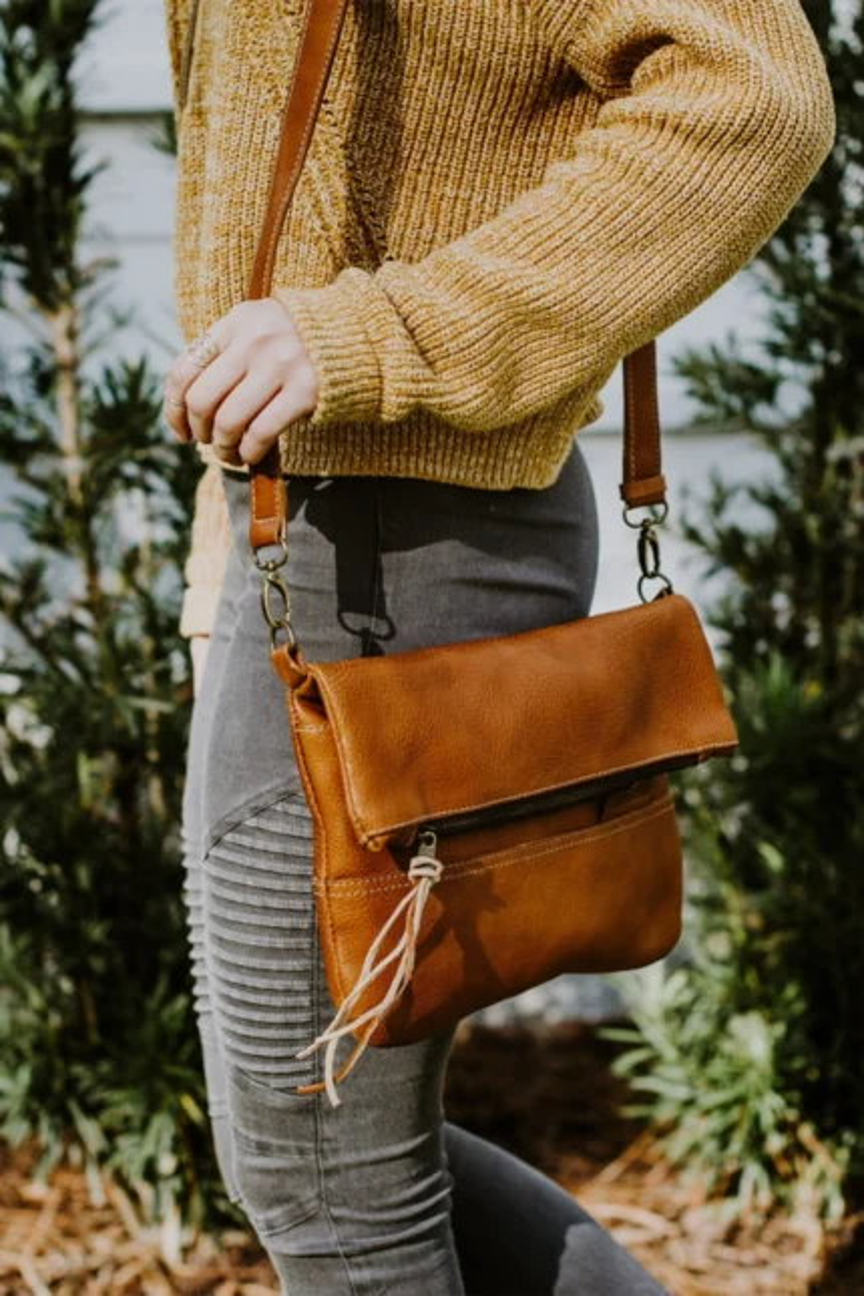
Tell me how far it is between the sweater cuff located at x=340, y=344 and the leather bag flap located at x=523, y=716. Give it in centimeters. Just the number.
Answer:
24.7
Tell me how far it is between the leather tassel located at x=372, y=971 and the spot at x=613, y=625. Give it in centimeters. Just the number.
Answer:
28.6
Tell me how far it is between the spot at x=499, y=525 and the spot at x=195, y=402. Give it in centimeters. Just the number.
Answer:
21.7
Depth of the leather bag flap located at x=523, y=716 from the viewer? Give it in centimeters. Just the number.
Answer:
116.8
